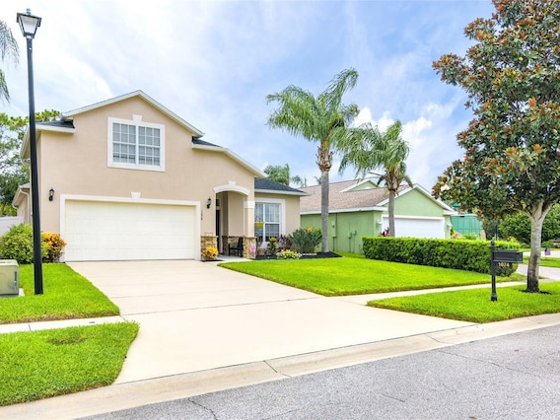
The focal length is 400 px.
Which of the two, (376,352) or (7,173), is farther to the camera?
(7,173)

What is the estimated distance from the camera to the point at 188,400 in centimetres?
381

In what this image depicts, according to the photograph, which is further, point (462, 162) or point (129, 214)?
point (129, 214)

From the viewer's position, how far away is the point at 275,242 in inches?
745

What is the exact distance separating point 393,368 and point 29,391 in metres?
3.86

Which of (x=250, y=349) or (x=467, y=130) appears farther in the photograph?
(x=467, y=130)

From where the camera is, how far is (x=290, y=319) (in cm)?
687

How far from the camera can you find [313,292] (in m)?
9.62

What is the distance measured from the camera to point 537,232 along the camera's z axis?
31.9 feet

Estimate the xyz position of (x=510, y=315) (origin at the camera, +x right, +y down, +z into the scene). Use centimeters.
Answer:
(427, 195, 749)

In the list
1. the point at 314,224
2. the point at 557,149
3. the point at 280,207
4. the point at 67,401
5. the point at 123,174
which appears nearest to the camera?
the point at 67,401

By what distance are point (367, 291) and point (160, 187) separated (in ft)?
31.5

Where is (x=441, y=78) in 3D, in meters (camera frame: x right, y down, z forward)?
(4.20, -3.43, 10.48)

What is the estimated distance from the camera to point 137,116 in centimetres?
1547

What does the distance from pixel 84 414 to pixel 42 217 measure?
476 inches

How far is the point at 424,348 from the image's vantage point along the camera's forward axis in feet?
18.5

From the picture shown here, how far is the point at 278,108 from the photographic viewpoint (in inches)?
730

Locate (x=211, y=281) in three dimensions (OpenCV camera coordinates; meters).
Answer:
(-1.89, 1.96, 10.89)

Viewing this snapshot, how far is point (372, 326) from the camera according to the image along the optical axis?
649 cm

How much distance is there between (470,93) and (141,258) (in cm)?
1249

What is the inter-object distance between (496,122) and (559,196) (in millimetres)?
2242

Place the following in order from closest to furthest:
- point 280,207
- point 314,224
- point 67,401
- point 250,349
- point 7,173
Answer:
point 67,401
point 250,349
point 280,207
point 314,224
point 7,173

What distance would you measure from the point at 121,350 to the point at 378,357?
324 centimetres
